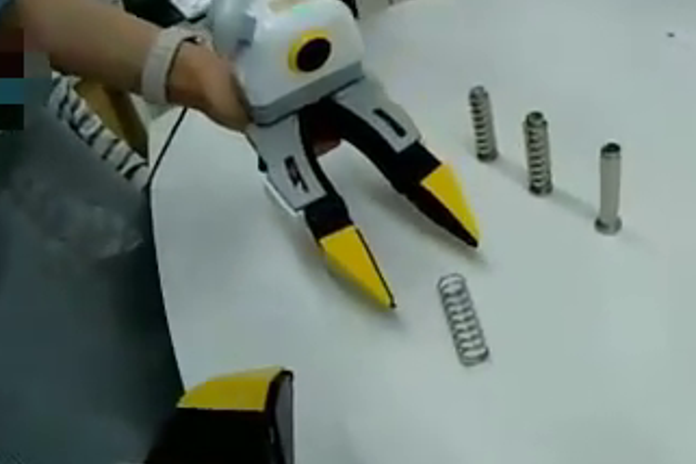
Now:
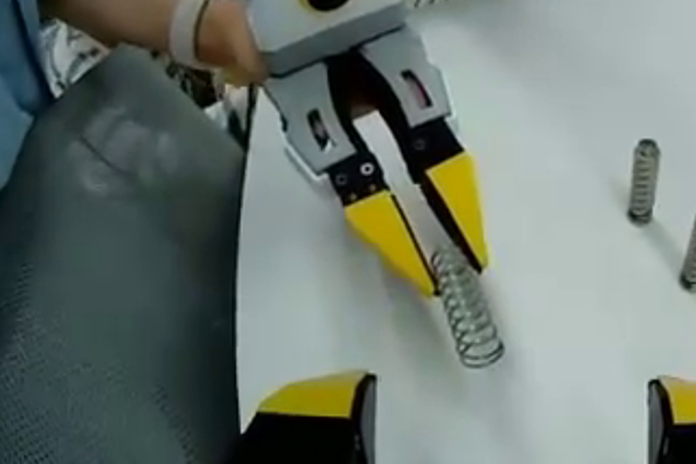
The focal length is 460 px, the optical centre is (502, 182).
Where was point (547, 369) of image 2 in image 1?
[435, 275]
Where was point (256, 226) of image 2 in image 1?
[170, 244]
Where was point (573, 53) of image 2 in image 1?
[416, 59]
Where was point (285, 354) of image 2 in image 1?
[215, 329]
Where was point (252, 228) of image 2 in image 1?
[167, 247]
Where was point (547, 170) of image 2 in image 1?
hidden
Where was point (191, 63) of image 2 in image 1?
moved
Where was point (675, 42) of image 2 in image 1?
[504, 33]
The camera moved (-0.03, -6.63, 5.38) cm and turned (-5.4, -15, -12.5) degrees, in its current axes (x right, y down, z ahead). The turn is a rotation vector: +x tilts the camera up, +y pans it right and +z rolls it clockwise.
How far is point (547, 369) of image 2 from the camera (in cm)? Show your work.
Same point in image 1: (435, 275)
Lens distortion: too large to triangulate
Estimated depth ~ 21.5 cm
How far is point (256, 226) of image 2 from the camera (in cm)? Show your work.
Same point in image 1: (170, 244)
Lens distortion: too large to triangulate
Estimated depth ~ 32.1 cm
